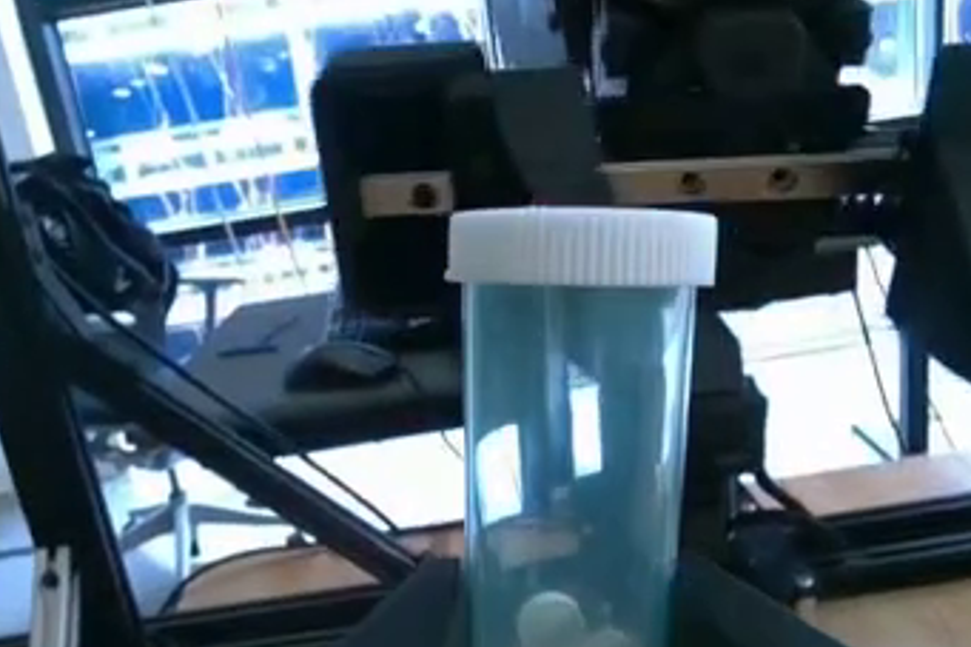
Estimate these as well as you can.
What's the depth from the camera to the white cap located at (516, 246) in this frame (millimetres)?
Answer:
approximately 88 mm
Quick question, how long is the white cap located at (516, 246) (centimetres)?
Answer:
approximately 2.6 cm
